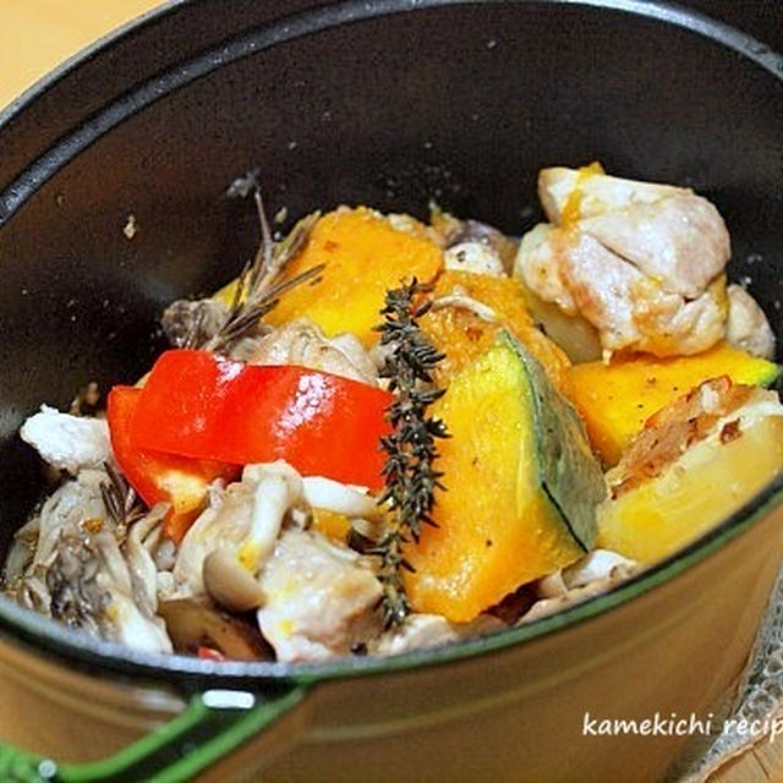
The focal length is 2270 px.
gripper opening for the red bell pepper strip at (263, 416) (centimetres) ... 2.2
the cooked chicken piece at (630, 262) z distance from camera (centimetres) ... 58.5
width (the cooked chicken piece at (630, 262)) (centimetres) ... 4.1
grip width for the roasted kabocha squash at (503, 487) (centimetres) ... 3.5
